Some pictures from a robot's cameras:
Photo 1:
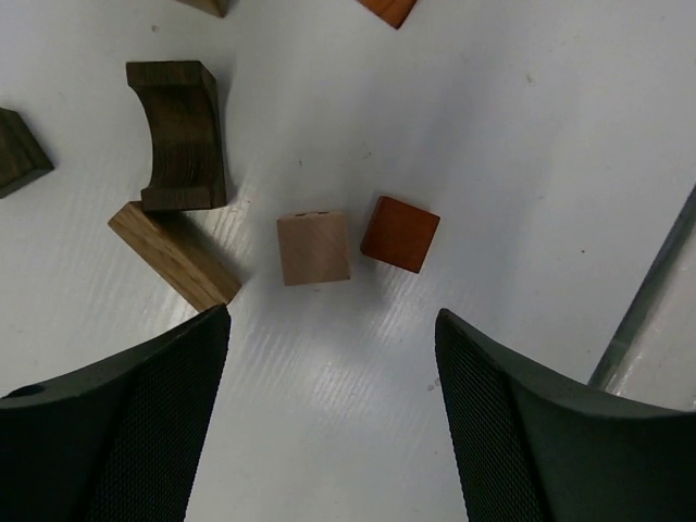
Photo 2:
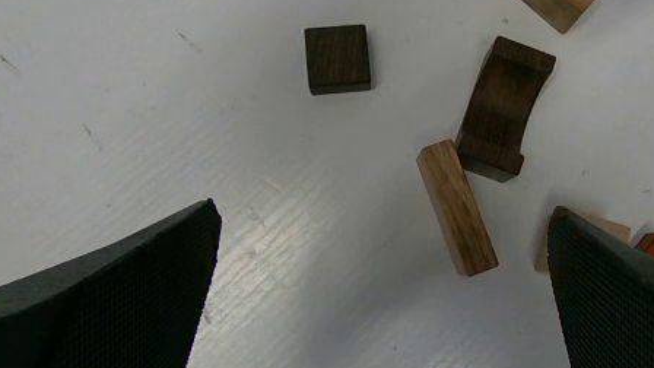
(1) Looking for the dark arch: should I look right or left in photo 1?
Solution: Left
